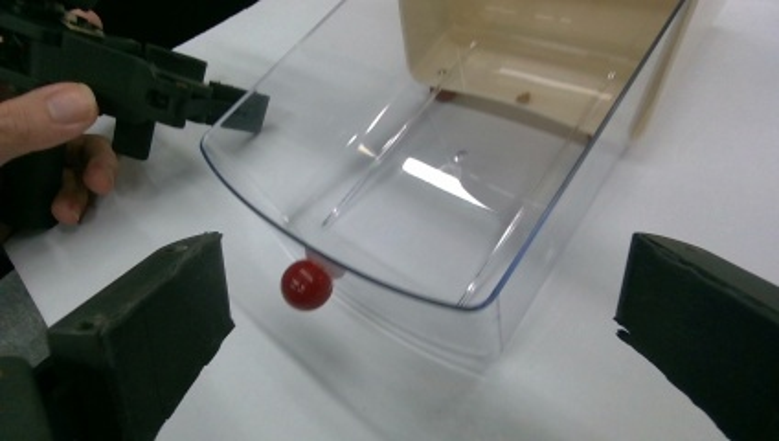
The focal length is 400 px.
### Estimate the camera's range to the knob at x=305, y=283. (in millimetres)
129 millimetres

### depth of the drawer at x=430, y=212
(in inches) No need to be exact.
7 inches

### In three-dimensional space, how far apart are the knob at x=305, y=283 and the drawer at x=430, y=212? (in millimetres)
79 millimetres

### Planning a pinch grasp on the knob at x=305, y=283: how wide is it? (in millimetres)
16 millimetres

